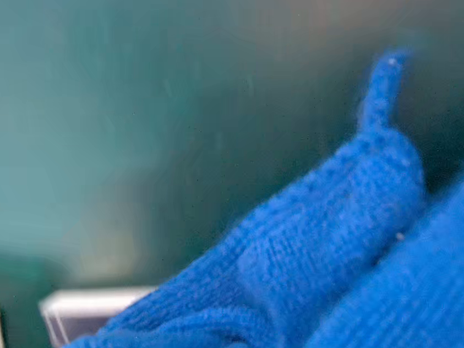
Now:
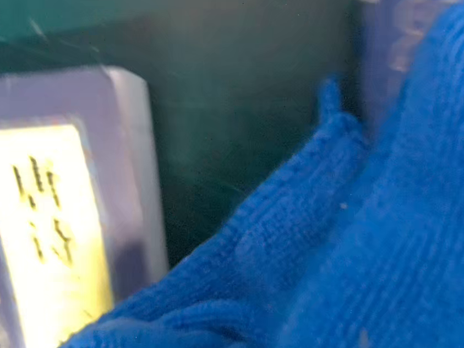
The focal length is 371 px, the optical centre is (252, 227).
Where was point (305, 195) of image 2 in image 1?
moved
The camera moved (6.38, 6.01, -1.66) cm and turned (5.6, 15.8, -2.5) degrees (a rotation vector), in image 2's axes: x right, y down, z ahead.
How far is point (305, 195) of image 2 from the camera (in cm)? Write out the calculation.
Same point in image 1: it moved, so can't triangulate
Depth ≈ 9.3 cm
